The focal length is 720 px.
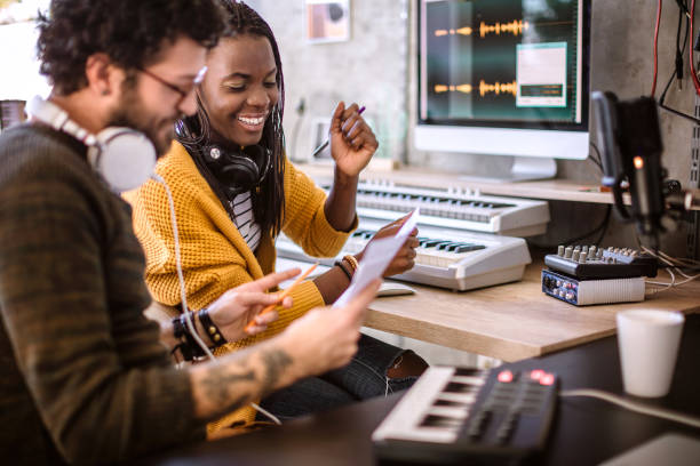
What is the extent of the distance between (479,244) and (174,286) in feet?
2.30

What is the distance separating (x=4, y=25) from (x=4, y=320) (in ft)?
8.55

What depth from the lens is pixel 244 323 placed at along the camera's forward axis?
1282mm

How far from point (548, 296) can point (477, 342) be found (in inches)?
12.7

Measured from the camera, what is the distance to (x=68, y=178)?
2.62 ft

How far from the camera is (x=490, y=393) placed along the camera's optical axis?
0.90 metres

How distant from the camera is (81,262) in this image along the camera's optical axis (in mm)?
776

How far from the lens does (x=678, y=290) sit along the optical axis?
1.58 m

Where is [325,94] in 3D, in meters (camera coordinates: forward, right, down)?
(2.87, -0.10, -0.55)

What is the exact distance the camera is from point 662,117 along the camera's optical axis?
1907mm

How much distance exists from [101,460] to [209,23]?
1.79 feet

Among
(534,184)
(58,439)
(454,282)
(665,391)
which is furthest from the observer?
(534,184)

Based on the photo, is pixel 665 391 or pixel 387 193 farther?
pixel 387 193

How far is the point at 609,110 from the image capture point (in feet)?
3.42

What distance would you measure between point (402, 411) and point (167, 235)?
2.24 feet

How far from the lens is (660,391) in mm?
979

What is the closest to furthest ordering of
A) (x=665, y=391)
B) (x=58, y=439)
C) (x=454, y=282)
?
(x=58, y=439) < (x=665, y=391) < (x=454, y=282)

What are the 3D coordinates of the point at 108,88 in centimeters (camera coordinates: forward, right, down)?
(90, -30, -18)

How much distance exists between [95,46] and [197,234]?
0.55 m

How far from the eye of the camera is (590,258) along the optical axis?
151 centimetres

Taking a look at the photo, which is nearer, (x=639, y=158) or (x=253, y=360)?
(x=253, y=360)

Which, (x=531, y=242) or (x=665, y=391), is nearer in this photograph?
(x=665, y=391)

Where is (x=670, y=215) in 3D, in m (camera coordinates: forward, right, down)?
(1.07, 0.47, -0.03)
